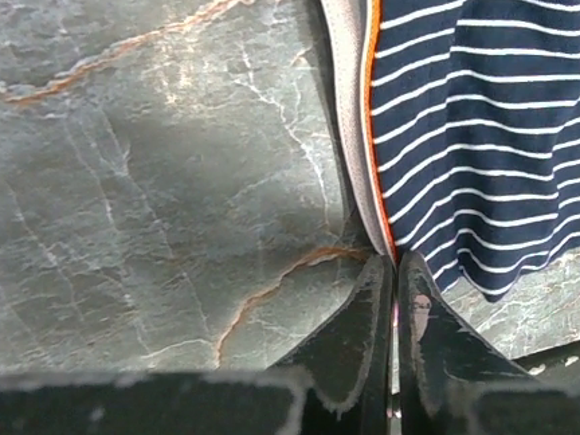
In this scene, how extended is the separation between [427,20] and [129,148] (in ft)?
0.224

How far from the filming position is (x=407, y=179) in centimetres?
14.0

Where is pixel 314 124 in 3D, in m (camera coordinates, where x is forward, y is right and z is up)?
(0.128, 0.006, 0.020)

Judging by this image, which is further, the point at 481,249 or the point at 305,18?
the point at 481,249

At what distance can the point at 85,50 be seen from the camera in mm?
105

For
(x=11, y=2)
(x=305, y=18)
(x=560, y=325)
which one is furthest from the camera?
(x=560, y=325)

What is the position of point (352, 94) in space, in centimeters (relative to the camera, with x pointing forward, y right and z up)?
(12.5, 1.4, 2.7)

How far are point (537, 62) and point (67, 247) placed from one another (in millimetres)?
116

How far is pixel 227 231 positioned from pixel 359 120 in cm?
3.7

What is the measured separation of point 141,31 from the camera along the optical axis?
107 mm

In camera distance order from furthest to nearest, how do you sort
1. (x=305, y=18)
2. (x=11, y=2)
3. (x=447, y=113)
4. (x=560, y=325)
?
1. (x=560, y=325)
2. (x=447, y=113)
3. (x=305, y=18)
4. (x=11, y=2)

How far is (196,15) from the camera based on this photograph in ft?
0.360

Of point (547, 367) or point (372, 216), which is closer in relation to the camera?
point (372, 216)

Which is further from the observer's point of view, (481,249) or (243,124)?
(481,249)

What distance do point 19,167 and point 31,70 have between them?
0.016 metres

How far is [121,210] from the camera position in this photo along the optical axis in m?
0.117

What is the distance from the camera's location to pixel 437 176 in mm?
145

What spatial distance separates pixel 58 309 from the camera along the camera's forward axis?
119 millimetres

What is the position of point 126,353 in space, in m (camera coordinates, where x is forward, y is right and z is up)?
(0.129, -0.033, -0.028)

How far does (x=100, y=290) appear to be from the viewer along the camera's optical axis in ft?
0.398

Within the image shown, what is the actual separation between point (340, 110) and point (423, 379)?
7.0cm

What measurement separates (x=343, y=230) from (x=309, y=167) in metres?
0.020

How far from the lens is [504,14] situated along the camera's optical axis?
0.434 feet
